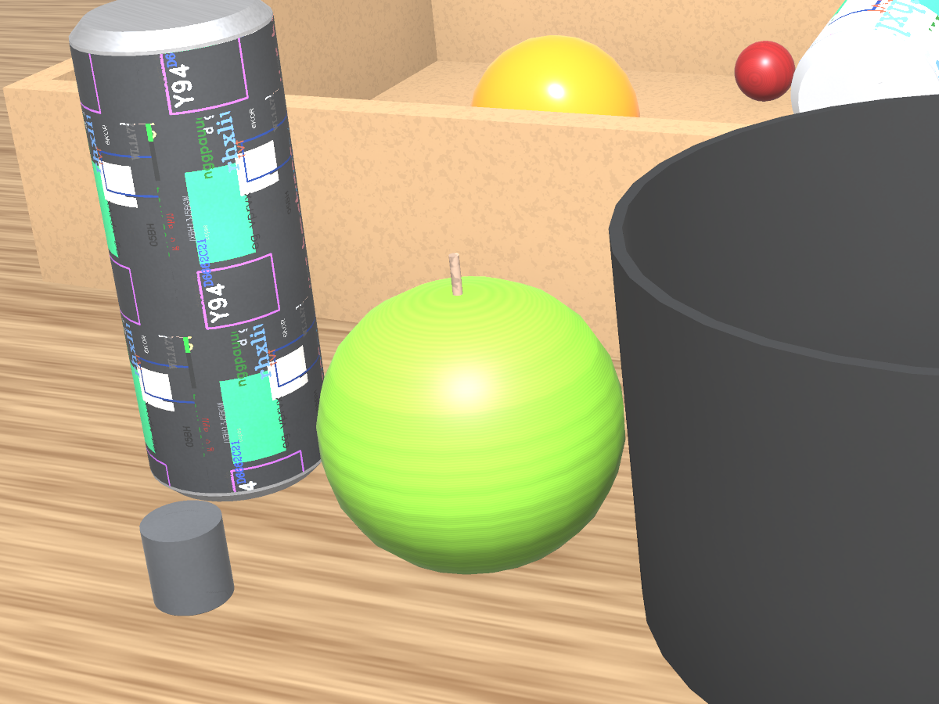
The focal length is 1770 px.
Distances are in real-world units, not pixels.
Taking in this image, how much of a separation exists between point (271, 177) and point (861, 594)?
0.20 m

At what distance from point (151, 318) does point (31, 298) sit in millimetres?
194

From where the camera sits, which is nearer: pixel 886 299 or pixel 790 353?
pixel 790 353

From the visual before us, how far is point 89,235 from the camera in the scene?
0.64m

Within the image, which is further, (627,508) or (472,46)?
(472,46)

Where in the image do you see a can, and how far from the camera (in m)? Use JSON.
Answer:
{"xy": [204, 239], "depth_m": 0.458}

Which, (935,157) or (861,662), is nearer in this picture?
(861,662)

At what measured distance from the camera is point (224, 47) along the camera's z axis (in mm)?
442

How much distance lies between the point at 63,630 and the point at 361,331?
106mm

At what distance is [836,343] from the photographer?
1.582ft

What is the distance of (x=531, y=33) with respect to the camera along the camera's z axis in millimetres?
852

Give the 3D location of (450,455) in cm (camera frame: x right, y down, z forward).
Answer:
(-0.4, 2.4, 40.8)

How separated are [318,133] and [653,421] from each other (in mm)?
234

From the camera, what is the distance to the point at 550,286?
0.56 meters

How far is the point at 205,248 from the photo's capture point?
45.9cm

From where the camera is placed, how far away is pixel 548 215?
0.55m

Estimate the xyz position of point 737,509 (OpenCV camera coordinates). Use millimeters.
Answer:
(54, 32, 356)

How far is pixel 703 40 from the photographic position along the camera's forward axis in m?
0.81
